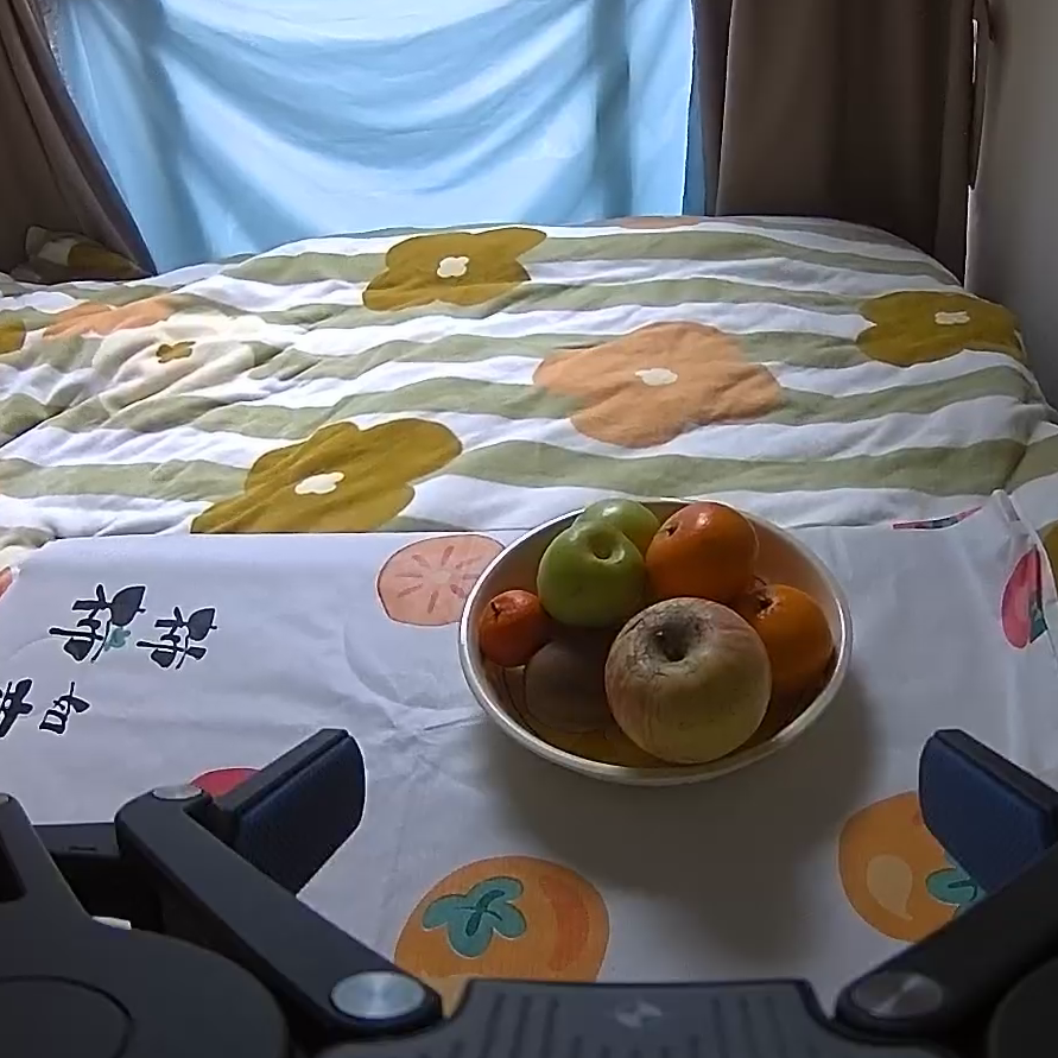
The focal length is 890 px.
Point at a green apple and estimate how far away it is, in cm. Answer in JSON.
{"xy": [593, 578], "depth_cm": 42.7}
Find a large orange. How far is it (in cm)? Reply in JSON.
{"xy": [704, 552], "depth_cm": 42.7}
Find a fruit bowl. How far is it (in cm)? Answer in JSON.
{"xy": [606, 755], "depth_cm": 40.9}
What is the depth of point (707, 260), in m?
1.290
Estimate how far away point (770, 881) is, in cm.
36.8
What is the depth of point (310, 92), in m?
1.516
